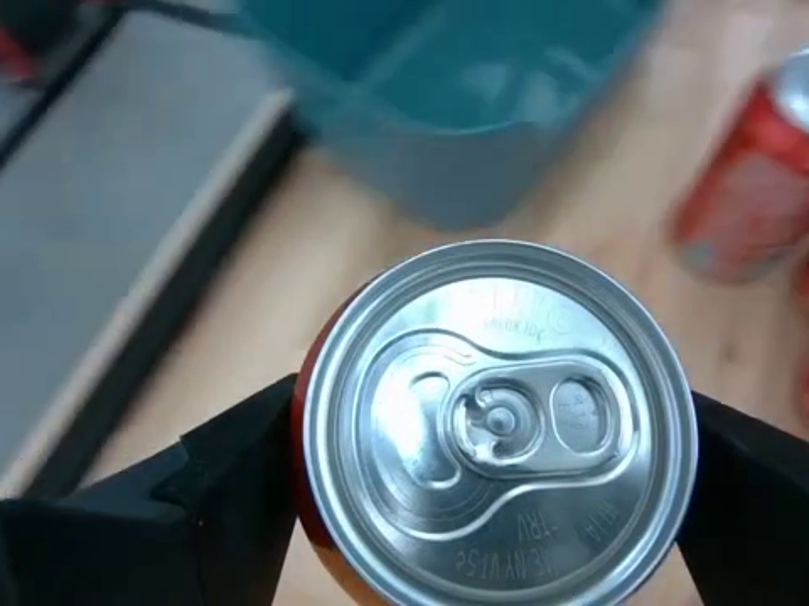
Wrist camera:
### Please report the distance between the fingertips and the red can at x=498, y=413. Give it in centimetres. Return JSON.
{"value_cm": 3.2}

